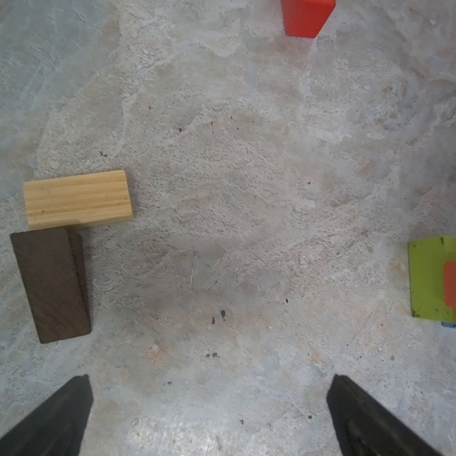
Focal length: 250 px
<question>Tell me how wide the tan block at (77,200) is. Reply in plain English.</question>
<answer>About 3.0 cm across.</answer>
<question>i need the depth for the tan block at (77,200)
Reply in plain English.</question>
<answer>The tan block at (77,200) sits about 15.8 cm away.</answer>
